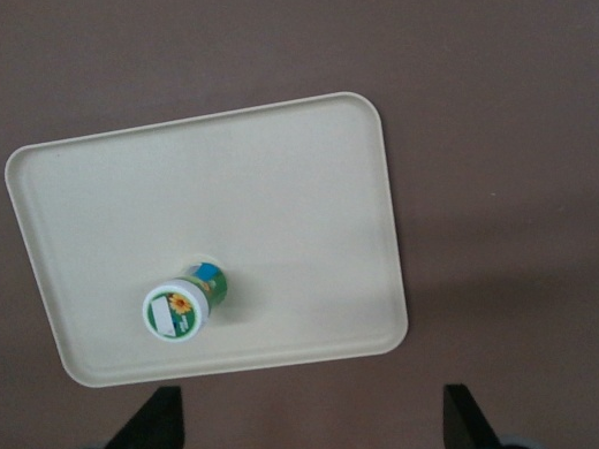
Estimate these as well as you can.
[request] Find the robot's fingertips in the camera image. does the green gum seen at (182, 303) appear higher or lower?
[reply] Higher.
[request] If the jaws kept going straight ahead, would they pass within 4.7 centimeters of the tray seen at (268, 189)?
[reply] No.
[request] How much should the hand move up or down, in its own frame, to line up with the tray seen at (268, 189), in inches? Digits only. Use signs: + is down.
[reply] -2.4
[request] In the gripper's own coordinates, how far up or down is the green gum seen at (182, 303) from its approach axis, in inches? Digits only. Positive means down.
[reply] 1.4
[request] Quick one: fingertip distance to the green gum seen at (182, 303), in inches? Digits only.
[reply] 10.4
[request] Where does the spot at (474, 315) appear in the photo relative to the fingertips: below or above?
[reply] Above.
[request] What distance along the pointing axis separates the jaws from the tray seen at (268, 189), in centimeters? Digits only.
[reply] 30.0
